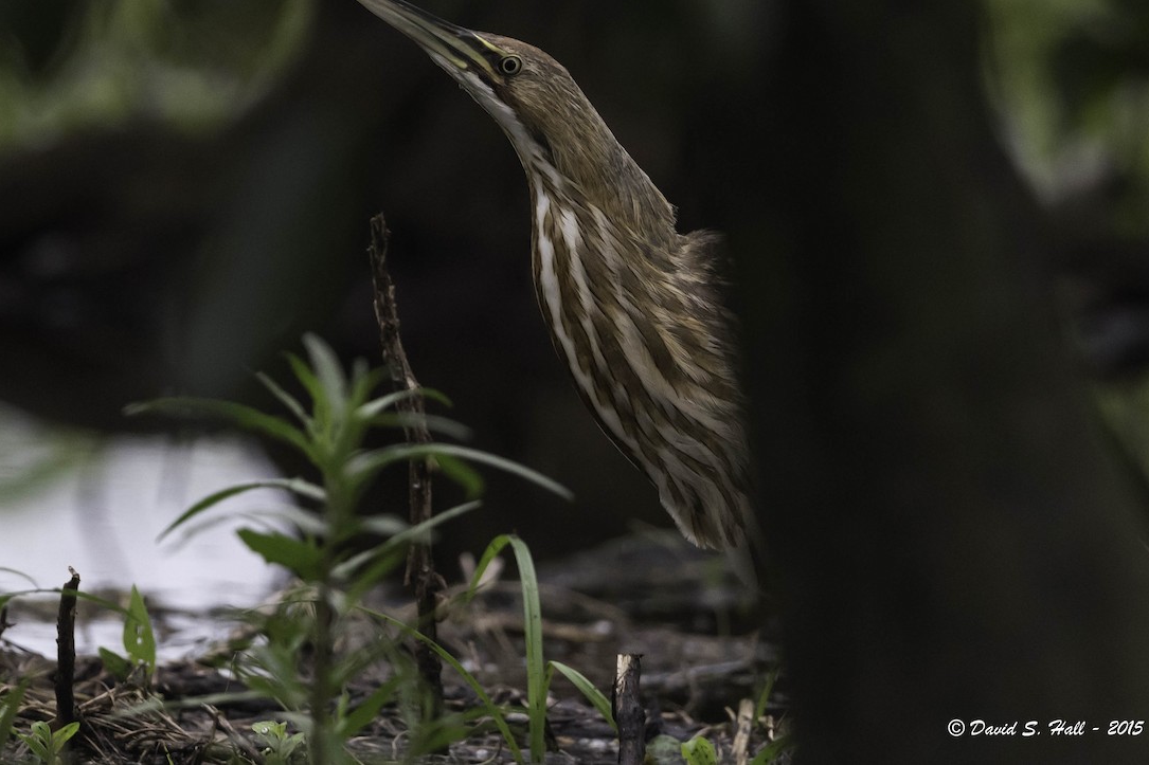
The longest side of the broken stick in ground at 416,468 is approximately 0.8 feet.
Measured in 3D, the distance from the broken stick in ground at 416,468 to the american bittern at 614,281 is 0.8 feet.
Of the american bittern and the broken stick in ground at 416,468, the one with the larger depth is the american bittern.
